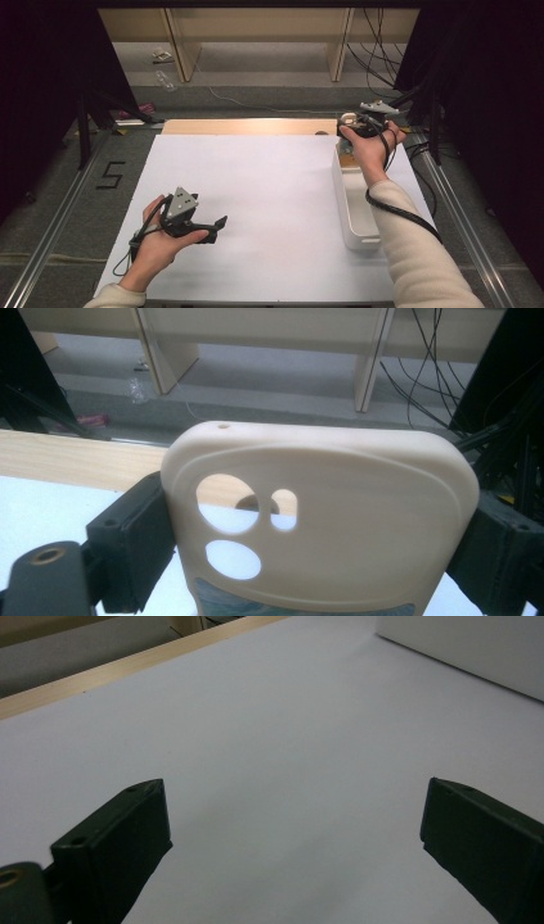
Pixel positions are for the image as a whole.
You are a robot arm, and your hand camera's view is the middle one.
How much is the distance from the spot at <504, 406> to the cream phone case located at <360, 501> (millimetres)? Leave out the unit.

1331

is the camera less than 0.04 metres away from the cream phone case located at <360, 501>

No.

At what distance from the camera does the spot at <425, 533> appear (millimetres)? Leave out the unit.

73

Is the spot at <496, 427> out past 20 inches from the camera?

Yes.

